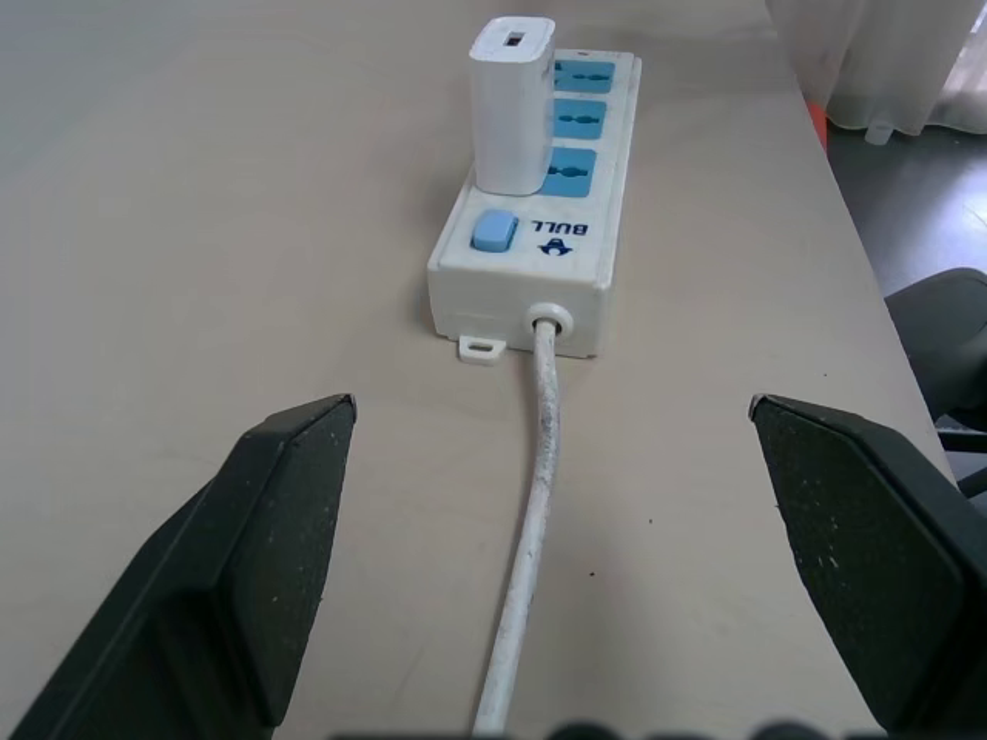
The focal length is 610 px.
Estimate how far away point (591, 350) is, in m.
0.20
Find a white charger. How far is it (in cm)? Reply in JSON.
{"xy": [512, 53], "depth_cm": 17.9}
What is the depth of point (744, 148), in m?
0.29
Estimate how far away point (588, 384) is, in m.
0.20
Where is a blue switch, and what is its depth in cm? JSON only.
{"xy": [495, 230], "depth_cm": 18.9}
